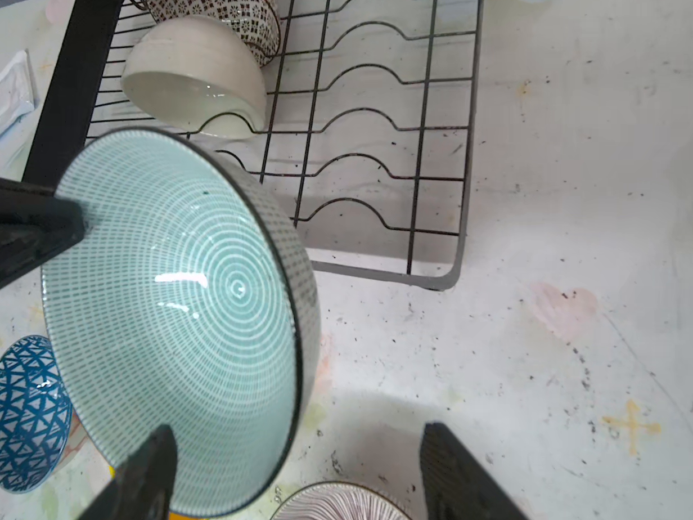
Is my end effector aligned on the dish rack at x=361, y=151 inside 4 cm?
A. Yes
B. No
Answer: B
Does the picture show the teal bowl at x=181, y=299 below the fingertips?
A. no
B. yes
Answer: A
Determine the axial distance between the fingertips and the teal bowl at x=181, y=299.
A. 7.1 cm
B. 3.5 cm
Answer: A
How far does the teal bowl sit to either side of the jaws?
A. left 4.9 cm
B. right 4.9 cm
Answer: A
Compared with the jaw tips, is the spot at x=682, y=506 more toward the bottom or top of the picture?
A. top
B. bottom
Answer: B
